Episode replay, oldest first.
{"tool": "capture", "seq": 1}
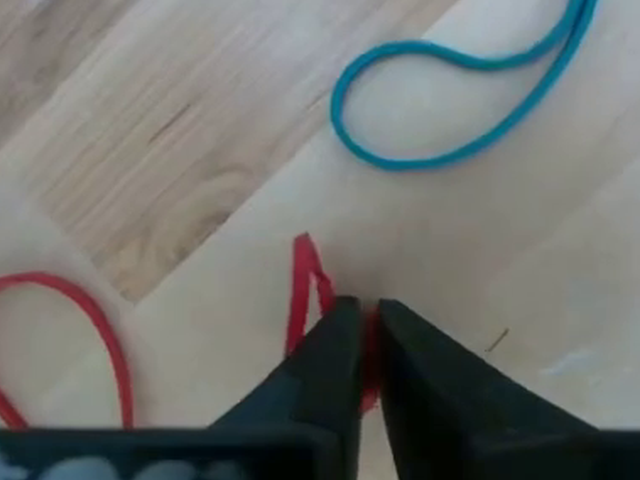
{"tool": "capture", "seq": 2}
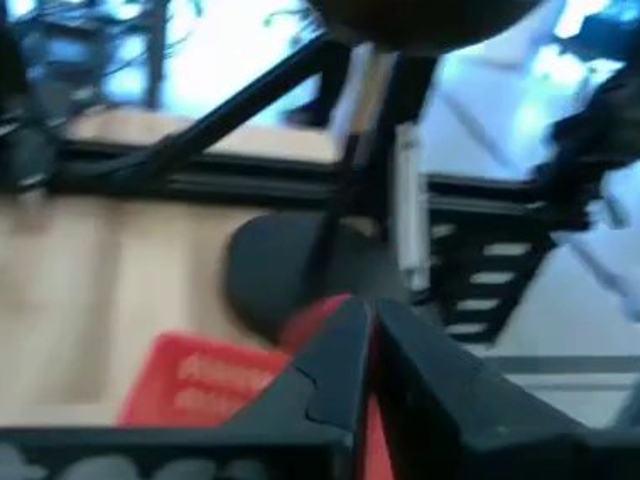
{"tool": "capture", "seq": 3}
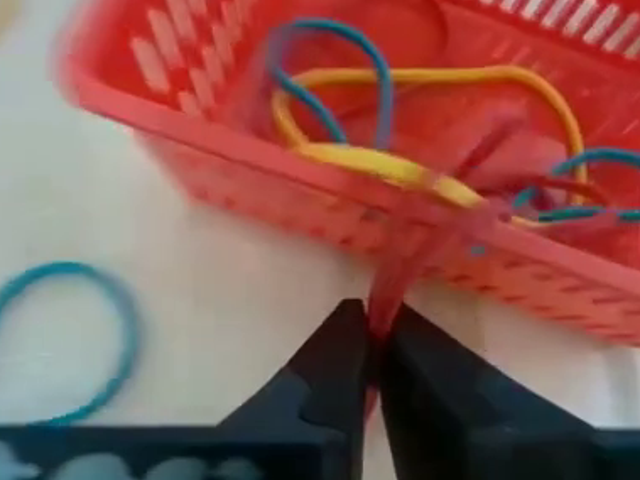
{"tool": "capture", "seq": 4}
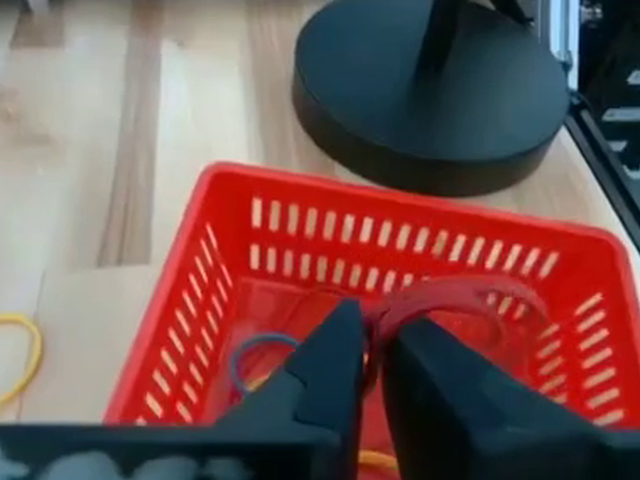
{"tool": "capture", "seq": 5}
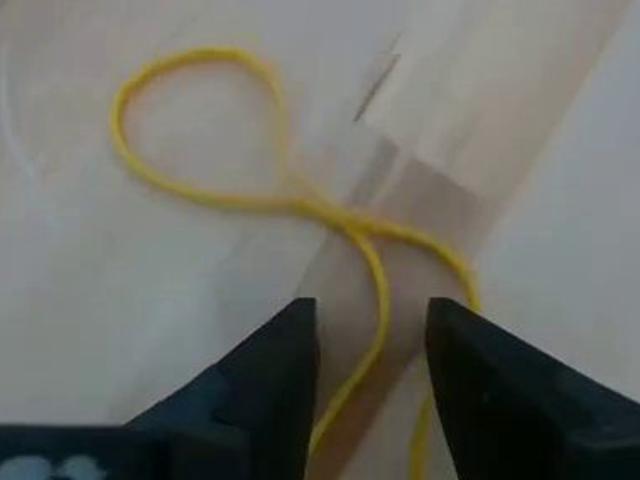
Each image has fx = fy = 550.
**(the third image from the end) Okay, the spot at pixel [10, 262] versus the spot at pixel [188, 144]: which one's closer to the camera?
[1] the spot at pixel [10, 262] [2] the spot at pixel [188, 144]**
[2] the spot at pixel [188, 144]

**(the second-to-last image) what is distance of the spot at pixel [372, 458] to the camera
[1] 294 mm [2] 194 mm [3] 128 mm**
[2] 194 mm

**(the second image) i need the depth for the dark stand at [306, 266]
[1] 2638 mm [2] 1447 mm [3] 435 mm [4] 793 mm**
[3] 435 mm

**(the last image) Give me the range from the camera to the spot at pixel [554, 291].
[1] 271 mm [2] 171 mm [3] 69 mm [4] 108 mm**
[4] 108 mm

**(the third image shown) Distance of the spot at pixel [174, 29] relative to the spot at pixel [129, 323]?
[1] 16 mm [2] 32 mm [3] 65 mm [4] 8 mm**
[3] 65 mm

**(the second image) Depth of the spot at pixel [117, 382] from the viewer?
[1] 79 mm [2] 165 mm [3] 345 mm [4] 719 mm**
[3] 345 mm

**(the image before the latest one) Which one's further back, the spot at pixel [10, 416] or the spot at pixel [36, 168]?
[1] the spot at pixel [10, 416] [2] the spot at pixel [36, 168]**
[2] the spot at pixel [36, 168]

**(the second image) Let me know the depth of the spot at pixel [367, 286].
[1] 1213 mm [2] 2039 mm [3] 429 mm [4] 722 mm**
[3] 429 mm

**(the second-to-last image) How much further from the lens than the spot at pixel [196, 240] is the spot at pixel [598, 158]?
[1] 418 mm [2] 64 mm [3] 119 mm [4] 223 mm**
[3] 119 mm

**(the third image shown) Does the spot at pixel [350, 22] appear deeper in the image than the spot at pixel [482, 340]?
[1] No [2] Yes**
[2] Yes

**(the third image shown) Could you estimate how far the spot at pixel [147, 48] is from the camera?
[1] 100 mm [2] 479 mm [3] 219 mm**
[1] 100 mm

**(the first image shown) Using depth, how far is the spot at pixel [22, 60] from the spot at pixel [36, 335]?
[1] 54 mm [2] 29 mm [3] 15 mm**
[1] 54 mm

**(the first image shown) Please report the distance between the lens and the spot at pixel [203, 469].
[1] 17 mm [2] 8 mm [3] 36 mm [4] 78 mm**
[3] 36 mm

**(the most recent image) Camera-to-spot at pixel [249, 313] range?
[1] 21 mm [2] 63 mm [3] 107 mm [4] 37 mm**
[3] 107 mm

